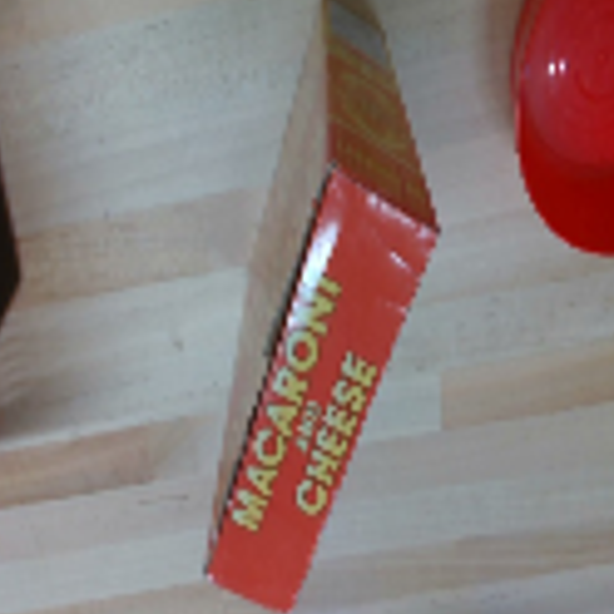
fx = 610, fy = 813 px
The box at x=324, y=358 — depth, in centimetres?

Its depth is about 16.4 centimetres.

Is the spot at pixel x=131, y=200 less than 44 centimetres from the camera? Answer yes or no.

yes

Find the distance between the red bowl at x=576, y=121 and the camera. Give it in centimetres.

30.7 centimetres.

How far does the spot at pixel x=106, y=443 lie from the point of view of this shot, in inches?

It's 14.3 inches away.

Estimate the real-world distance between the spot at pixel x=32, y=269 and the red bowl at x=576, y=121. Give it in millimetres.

Roughly 287 millimetres.

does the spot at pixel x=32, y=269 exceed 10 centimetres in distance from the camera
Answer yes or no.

yes

